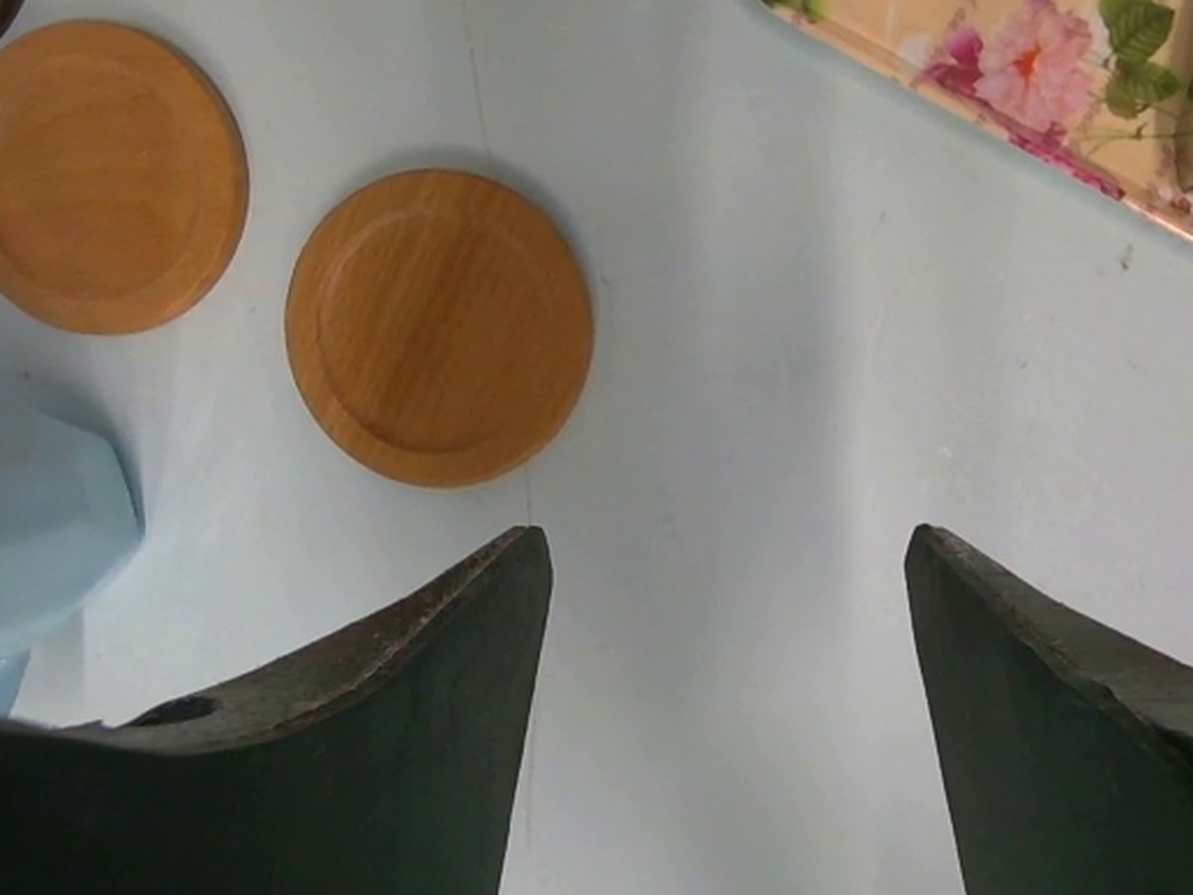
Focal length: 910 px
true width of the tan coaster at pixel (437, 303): 8.9 centimeters
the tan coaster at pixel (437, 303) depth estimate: 25.4 centimeters
